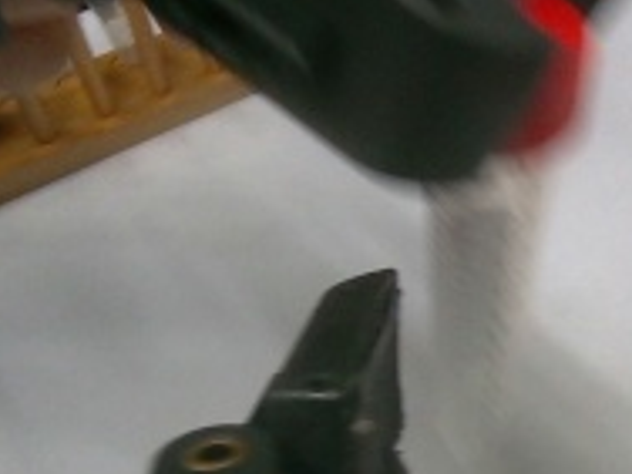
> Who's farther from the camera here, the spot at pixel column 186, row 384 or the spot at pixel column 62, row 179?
The spot at pixel column 62, row 179.
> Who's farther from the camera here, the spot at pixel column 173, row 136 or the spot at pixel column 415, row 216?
The spot at pixel column 173, row 136.
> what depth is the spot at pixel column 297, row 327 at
301 mm.
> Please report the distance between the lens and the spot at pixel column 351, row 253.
327 mm.
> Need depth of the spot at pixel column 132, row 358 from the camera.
303 mm.
